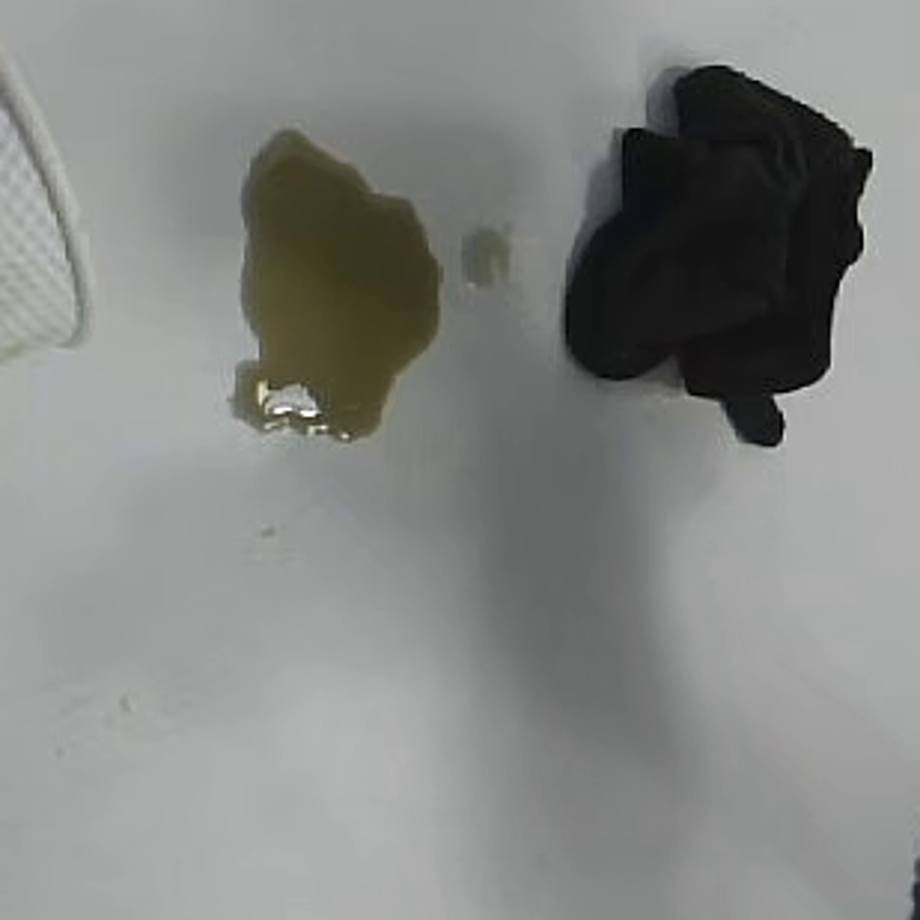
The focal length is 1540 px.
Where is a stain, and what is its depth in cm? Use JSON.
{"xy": [337, 260], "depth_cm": 39.8}
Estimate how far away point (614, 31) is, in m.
0.412
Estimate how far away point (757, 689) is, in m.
0.463
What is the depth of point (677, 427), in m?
0.453
